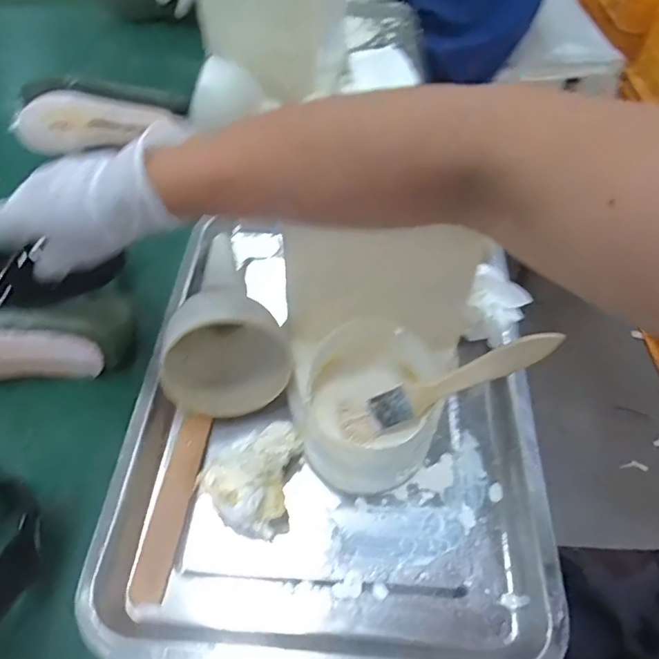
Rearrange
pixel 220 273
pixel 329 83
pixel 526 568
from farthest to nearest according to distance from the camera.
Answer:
pixel 329 83
pixel 220 273
pixel 526 568

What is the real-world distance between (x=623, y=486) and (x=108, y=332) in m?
1.172

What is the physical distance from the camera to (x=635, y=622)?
16.58 inches

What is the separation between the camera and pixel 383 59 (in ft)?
2.275

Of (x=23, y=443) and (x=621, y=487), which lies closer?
(x=23, y=443)

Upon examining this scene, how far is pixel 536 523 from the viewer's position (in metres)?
0.352

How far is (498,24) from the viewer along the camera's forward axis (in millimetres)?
957

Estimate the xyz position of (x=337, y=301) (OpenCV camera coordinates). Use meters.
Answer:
(0.006, -0.020, 0.395)

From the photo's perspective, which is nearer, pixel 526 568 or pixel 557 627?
pixel 557 627

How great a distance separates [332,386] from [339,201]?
151 mm

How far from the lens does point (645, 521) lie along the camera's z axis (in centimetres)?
118.9

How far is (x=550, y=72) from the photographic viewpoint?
102.1 centimetres

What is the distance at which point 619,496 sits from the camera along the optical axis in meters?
1.213

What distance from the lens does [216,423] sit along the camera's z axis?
411mm

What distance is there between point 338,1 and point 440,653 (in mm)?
695

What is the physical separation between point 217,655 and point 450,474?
7.46 inches

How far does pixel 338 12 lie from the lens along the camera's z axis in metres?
0.674

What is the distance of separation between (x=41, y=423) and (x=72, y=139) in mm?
391

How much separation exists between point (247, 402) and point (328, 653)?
0.569 feet

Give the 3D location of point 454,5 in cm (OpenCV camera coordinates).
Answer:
(22.4, -57.8, 96.4)

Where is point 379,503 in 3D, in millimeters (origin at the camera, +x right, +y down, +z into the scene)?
(35, 120, 372)

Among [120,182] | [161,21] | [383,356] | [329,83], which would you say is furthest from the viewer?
[161,21]

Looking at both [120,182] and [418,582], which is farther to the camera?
[418,582]
